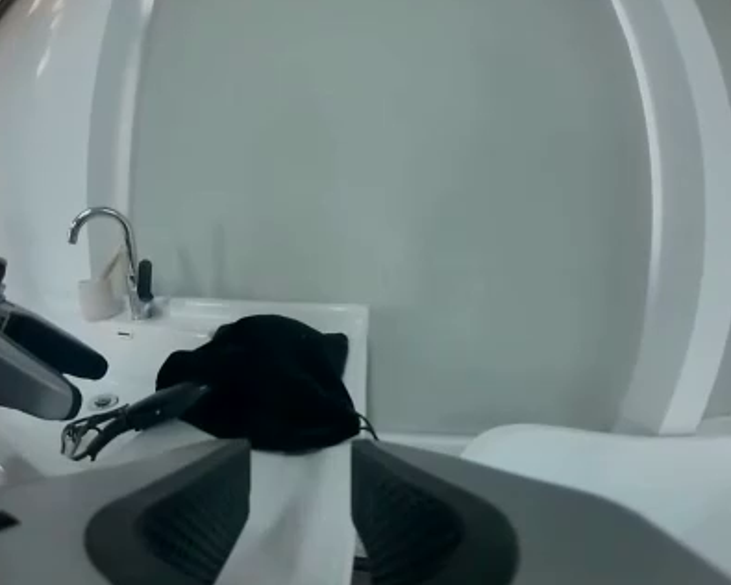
<question>Work out how far the surface at <100, 224> is from the camera's viewpoint. Answer in millimetres. No need to be exact.</question>
<answer>569 millimetres.</answer>
<question>Range to the surface at <385, 121> in millimetres? No need to be exact.</question>
<answer>633 millimetres.</answer>
<question>Distance from camera to the surface at <374, 247> minus distance to the surface at <285, 502>: what is it in millimetres? No need to be exact.</question>
<answer>529 millimetres.</answer>
